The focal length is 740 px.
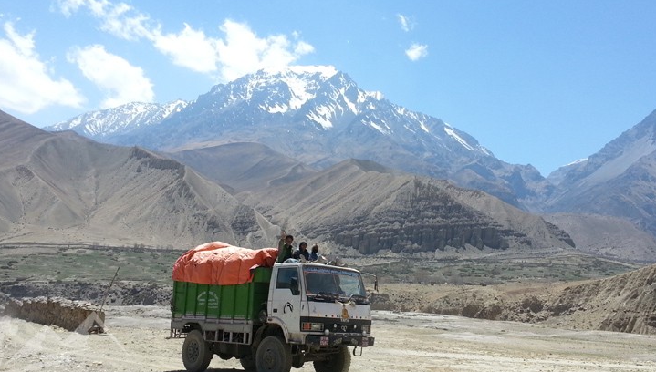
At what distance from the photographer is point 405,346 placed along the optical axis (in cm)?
3441

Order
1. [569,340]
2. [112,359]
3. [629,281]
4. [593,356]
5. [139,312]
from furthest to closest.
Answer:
[139,312] → [629,281] → [569,340] → [593,356] → [112,359]

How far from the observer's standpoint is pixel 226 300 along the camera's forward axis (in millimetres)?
18493

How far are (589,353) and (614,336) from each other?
10.6 meters

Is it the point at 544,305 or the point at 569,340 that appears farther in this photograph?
the point at 544,305

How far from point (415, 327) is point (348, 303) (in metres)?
36.5

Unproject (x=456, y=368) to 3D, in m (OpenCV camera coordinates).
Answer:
(4.03, 5.73, 22.98)

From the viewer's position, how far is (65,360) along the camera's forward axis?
21118mm

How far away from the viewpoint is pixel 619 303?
169 ft

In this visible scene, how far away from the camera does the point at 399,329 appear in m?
50.0

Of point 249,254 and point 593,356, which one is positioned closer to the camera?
point 249,254

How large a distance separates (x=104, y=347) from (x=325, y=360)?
1190 centimetres

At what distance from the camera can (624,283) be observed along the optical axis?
52970mm

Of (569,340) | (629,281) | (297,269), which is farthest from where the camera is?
(629,281)

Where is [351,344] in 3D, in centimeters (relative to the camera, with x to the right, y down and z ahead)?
(55, 364, 1694)

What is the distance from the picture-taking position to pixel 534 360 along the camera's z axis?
90.4ft

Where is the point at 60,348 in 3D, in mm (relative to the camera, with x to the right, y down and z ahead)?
(-9190, 5608, 25751)

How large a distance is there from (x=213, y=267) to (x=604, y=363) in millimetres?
16656

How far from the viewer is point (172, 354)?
2554cm

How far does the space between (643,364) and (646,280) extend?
23.8m

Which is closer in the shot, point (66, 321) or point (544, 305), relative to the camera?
point (66, 321)

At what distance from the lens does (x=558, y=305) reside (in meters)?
58.2

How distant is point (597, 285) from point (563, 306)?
3.15 meters
